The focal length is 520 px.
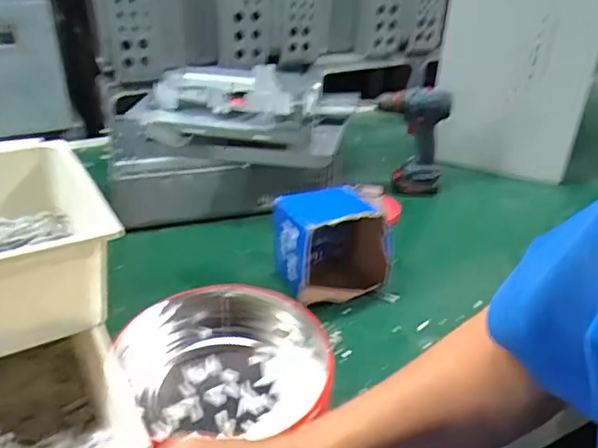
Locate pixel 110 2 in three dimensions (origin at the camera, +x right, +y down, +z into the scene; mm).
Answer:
(-378, -445, 1038)

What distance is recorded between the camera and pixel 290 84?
3.368 ft

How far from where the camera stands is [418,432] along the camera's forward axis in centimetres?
29.7

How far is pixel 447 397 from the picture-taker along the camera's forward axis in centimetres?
30.6

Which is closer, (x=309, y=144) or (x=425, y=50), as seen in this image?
(x=309, y=144)

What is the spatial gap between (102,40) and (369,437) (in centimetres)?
107.9

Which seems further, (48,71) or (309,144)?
(48,71)

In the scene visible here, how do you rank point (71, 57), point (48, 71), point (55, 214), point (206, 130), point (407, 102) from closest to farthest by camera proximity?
1. point (55, 214)
2. point (206, 130)
3. point (407, 102)
4. point (48, 71)
5. point (71, 57)

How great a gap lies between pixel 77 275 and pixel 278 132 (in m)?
0.452

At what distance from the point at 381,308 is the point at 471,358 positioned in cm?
41.9

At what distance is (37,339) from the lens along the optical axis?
48.7cm

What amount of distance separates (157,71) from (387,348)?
2.753ft

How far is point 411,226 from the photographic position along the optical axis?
100.6 cm

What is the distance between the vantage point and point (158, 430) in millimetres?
546

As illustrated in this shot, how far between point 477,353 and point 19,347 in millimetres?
407

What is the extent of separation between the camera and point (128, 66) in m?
1.129

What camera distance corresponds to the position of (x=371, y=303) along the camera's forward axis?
2.435ft

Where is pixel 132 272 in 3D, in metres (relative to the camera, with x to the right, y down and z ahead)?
(-0.248, 0.073, 0.772)

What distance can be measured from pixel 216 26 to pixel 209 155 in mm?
560

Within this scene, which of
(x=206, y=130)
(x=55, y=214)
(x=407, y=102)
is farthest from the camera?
(x=407, y=102)

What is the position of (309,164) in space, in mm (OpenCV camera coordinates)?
(17, -100, 868)

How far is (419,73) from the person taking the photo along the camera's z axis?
1.706 metres

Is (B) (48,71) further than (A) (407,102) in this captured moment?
Yes
